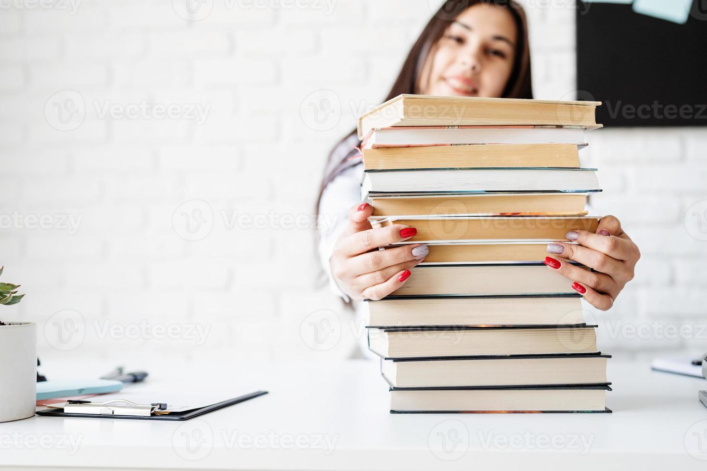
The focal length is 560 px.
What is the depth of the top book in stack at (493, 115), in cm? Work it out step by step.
Opposite edges: (358, 118), (597, 106)
True span ≈ 26.1 cm
Apparent span = √((597 - 358)² + (118 - 106)²) = 239 px
Depth = focal length × true span / apparent span = 560 × 26.1 / 239 = 61.2 cm
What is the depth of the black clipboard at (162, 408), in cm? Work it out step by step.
Opposite edges: (35, 412), (246, 401)
True span ≈ 24.0 cm
Apparent span = √((246 - 35)² + (412 - 401)²) = 211 px
Depth = focal length × true span / apparent span = 560 × 24.0 / 211 = 63.7 cm
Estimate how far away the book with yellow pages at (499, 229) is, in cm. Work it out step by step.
Opposite edges: (373, 226), (598, 223)
True span ≈ 25.3 cm
Apparent span = √((598 - 373)² + (226 - 223)²) = 225 px
Depth = focal length × true span / apparent span = 560 × 25.3 / 225 = 63.0 cm
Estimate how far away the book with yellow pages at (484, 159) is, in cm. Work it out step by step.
Opposite edges: (362, 158), (578, 155)
True span ≈ 23.9 cm
Apparent span = √((578 - 362)² + (158 - 155)²) = 216 px
Depth = focal length × true span / apparent span = 560 × 23.9 / 216 = 62.0 cm
